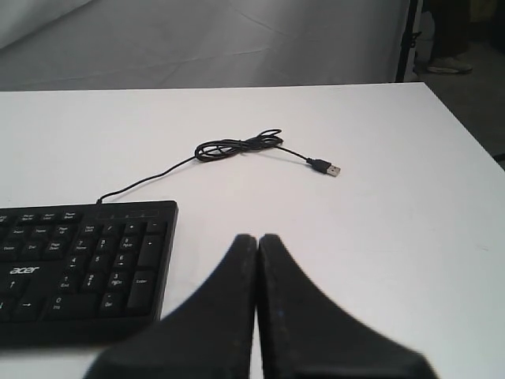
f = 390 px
Is the keyboard @ column 84, row 268 rightward of where the gripper currently is? Yes or no?

No.

Tell me how much farther the gripper must advance to line up with the keyboard @ column 84, row 268. (in centimetres) Tell me briefly.

16.9 cm.

